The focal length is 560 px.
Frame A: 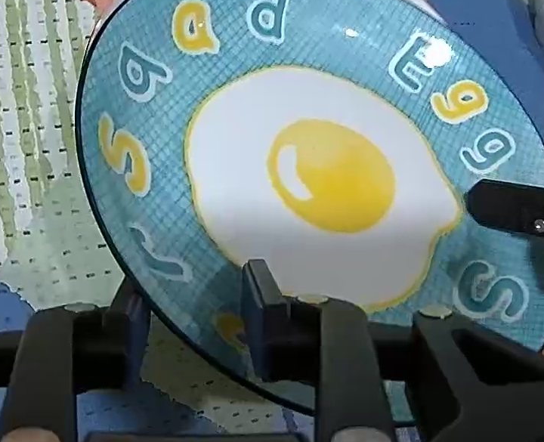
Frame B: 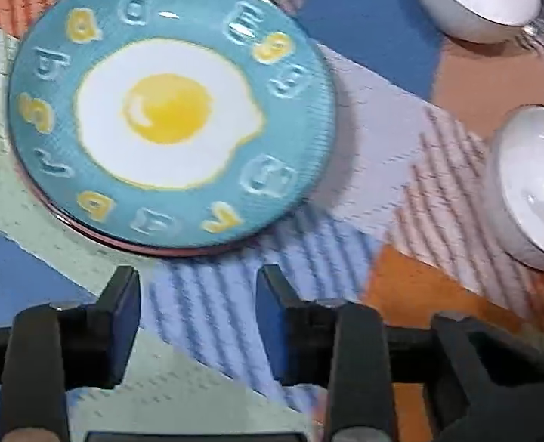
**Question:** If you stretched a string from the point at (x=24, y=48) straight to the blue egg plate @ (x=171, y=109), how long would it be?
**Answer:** 4.0in

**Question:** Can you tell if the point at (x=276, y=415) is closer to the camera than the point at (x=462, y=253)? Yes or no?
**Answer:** yes

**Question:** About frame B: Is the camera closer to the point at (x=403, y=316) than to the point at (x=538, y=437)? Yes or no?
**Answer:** no

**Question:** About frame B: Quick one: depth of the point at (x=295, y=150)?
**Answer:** 13.6in

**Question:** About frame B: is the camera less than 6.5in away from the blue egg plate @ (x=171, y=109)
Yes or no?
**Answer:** no

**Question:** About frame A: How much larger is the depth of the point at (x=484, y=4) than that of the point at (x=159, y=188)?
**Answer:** 7.8in

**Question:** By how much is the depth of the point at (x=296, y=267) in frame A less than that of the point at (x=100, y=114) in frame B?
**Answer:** 5.9in

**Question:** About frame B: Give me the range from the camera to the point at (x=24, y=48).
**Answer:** 12.3in

